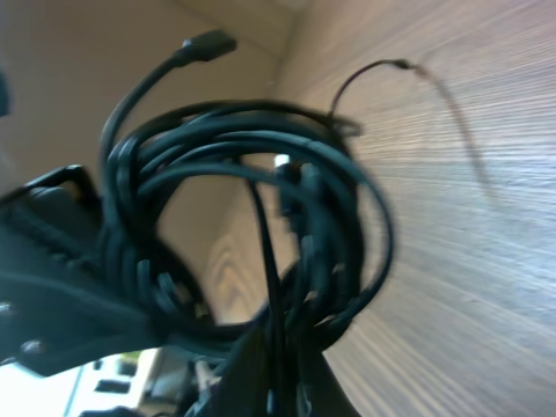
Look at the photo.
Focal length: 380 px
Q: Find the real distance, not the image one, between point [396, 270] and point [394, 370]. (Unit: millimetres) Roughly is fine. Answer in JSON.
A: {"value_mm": 68}
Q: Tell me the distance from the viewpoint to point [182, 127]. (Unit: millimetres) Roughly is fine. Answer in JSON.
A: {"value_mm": 110}
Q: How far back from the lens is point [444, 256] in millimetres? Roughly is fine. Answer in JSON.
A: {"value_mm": 235}
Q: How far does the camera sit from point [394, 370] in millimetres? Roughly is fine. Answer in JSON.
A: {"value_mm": 243}
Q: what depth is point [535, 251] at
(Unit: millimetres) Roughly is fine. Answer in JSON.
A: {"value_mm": 182}
